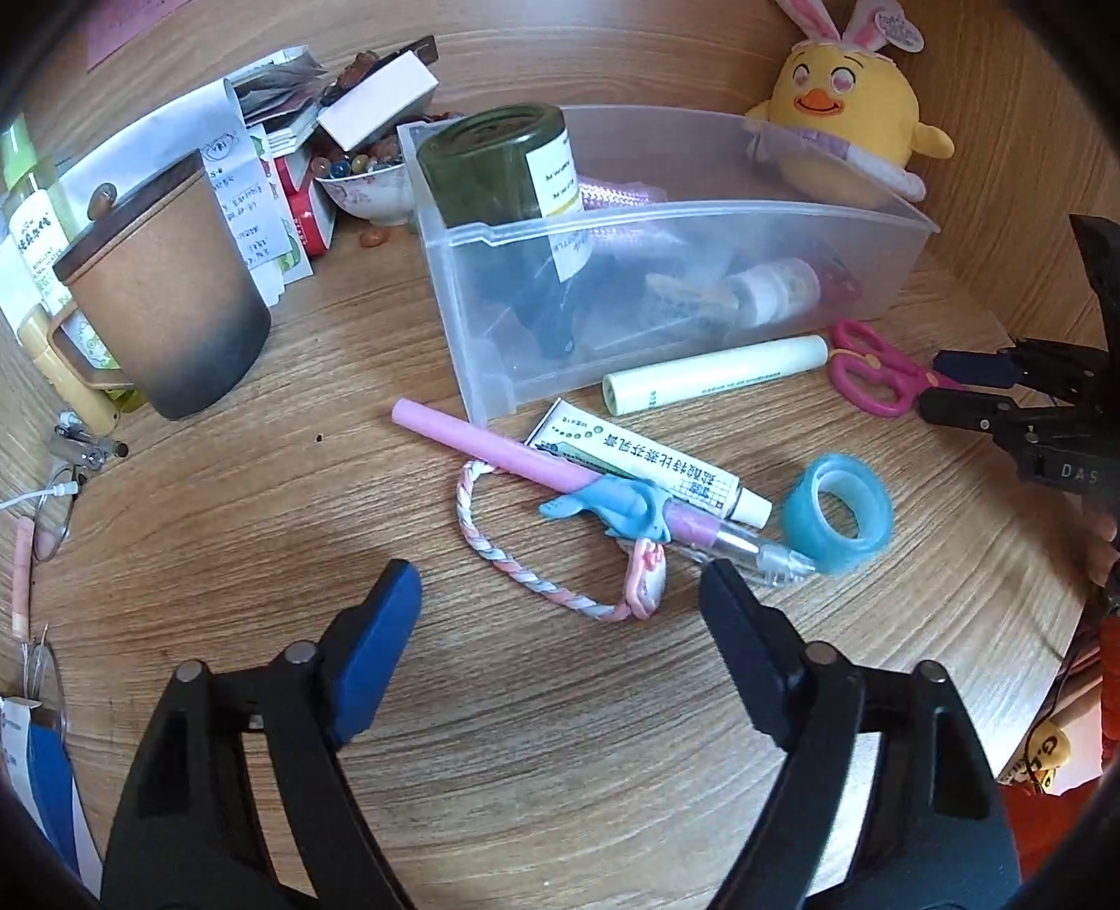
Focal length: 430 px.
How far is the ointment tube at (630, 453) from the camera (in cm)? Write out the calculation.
Real size ≈ 8.2 cm
Opposite edges: (539, 420), (771, 506)
Apparent size = √((771 − 539)² + (506 − 420)²) = 247 px
Depth = focal length × real size / apparent size = 430 × 8.2 / 247 = 14.3 cm
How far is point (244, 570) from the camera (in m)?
0.120
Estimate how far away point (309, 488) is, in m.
0.139
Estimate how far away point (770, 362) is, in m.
0.158
